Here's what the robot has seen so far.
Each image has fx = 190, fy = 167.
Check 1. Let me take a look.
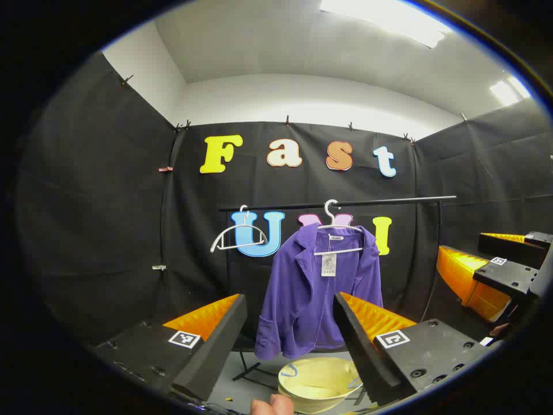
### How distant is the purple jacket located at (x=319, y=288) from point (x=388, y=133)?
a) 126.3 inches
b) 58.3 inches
b

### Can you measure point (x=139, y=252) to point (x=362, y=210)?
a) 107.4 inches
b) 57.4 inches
b

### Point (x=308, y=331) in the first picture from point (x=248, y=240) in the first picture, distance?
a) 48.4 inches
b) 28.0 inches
b

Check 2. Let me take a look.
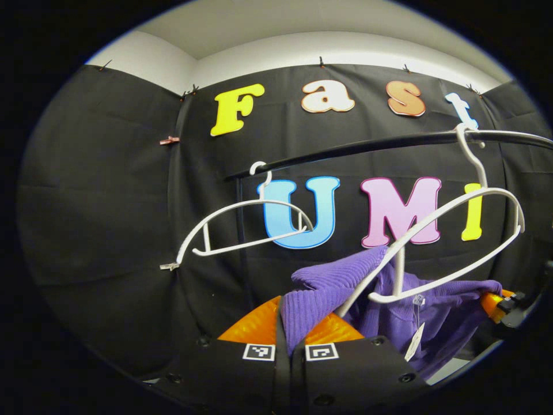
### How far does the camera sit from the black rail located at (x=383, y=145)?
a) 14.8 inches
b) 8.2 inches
b

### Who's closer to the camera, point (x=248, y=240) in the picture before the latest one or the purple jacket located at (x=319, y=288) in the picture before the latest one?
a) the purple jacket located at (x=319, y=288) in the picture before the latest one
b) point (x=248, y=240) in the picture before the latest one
a

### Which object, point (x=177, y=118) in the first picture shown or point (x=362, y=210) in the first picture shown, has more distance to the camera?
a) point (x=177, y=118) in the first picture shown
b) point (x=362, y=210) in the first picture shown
a

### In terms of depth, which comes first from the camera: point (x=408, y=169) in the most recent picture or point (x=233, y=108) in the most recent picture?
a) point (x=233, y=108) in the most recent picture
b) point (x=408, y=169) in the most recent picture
b

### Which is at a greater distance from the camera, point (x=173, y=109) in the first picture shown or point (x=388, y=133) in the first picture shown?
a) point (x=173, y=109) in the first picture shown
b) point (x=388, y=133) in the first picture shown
a

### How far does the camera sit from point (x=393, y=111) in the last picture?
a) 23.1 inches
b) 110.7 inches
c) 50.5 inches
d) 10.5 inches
a

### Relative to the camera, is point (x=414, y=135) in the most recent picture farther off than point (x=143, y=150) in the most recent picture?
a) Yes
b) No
b

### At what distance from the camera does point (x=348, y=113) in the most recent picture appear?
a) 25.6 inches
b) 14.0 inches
a

